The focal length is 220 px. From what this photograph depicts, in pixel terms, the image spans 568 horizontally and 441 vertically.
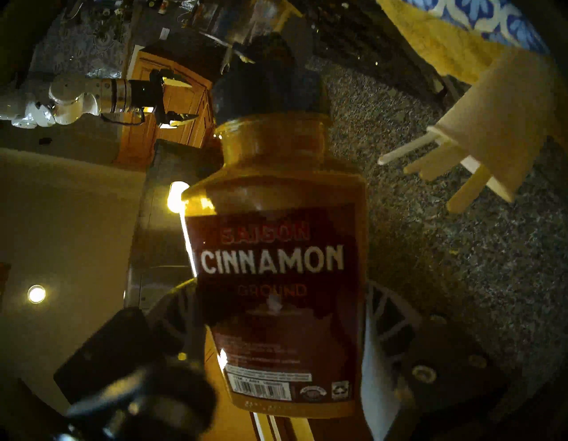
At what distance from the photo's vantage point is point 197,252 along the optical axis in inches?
3.57

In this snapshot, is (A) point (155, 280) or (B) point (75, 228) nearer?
(A) point (155, 280)

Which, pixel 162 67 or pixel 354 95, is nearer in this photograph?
pixel 354 95

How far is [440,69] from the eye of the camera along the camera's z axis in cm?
24.4

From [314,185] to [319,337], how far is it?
0.204 ft

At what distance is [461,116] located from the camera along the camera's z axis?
0.124 meters

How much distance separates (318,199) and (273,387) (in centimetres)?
9.2

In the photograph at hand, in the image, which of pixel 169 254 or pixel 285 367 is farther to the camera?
pixel 169 254

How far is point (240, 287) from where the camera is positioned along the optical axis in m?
0.088

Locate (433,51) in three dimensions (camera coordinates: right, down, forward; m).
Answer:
(0.187, -0.212, 0.217)

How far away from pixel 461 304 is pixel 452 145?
38.2 cm

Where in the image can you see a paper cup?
(498, 123)

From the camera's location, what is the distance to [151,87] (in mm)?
422

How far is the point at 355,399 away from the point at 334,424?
0.937 ft

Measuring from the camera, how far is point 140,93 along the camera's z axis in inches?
15.92

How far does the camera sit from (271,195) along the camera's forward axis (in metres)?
0.077

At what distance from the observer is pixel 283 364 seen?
0.092 metres

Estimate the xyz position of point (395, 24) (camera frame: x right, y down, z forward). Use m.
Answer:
(0.130, -0.227, 0.200)
